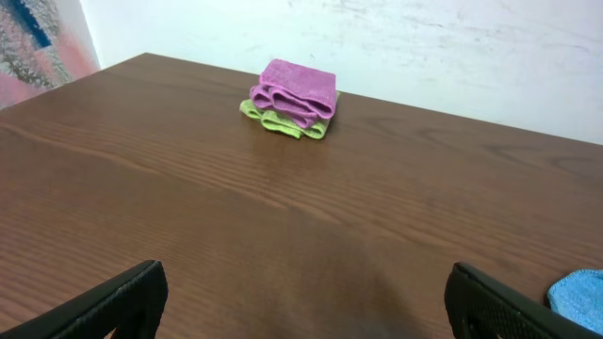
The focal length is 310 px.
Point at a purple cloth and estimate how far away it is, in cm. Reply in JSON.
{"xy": [296, 90], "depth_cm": 42.5}
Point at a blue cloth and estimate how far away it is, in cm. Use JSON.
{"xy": [577, 292], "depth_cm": 28.5}
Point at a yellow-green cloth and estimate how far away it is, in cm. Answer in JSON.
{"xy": [275, 121], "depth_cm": 44.2}
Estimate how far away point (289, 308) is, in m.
0.249
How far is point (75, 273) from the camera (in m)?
0.255
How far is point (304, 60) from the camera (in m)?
0.643
